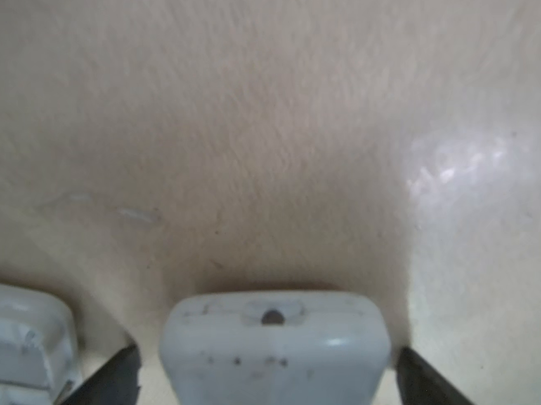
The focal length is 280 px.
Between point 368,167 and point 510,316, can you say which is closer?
point 368,167

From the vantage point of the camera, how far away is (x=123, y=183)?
59mm

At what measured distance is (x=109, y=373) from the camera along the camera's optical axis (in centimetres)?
8.0

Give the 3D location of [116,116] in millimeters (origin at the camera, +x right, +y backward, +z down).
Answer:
(-29, -53, -15)

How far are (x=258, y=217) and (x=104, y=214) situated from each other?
3.4 centimetres

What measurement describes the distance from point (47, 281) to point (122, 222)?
0.095ft

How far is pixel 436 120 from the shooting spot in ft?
0.173

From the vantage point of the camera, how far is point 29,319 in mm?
70

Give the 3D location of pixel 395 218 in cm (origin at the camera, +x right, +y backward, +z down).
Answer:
(2.8, -6.2, 0.3)

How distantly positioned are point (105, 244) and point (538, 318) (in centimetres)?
11.7

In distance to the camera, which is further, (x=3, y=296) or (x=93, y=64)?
(x=3, y=296)

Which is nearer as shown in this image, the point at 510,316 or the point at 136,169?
the point at 136,169

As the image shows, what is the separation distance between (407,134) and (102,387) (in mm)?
96

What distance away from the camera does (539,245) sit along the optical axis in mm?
68

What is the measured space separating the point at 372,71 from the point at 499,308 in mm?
71

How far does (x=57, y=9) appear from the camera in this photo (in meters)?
0.045

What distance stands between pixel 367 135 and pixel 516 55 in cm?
2.6

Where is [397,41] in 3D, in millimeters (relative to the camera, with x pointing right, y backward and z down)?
(21, -47, -25)

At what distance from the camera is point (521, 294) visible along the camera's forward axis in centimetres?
7.4

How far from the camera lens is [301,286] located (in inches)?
2.80

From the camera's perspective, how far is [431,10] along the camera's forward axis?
4.5 centimetres
